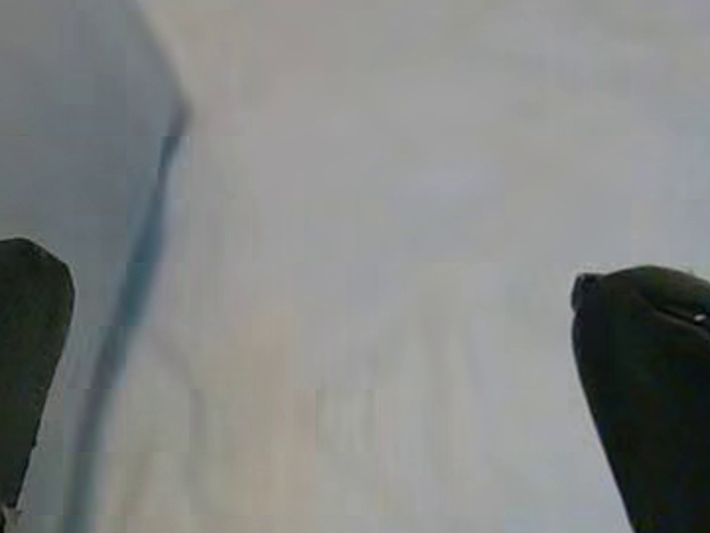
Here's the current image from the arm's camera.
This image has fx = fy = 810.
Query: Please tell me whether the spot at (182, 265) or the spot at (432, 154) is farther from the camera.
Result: The spot at (432, 154)
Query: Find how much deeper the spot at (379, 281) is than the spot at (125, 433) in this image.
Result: Roughly 6.8 cm
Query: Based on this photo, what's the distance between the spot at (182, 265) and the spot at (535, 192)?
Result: Roughly 18.9 cm
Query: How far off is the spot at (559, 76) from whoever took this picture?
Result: Roughly 52.9 cm
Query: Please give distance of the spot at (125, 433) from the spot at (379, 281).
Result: Roughly 13.0 cm
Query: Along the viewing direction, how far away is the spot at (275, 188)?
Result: Roughly 41.3 cm
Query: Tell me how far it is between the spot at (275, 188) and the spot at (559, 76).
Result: Roughly 22.3 cm
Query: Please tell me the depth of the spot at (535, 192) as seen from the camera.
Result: Roughly 43.1 cm
